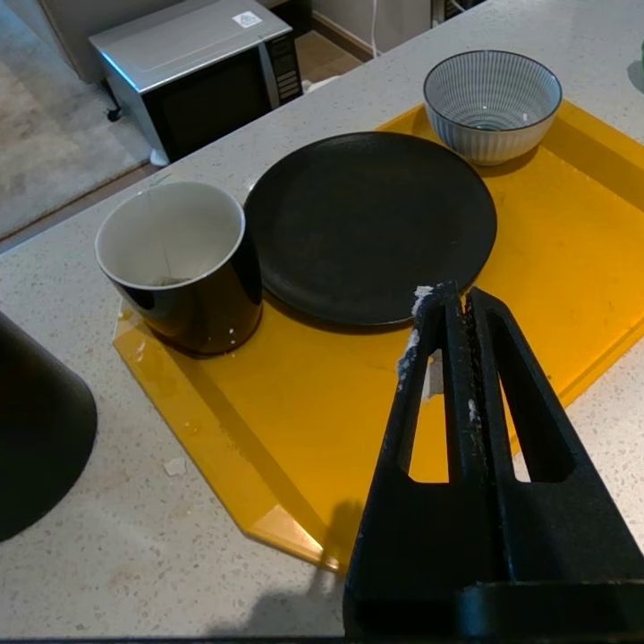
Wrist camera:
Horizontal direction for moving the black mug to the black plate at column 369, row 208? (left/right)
Right.
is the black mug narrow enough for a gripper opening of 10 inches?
Yes.
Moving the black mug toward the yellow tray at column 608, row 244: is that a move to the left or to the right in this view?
Right.
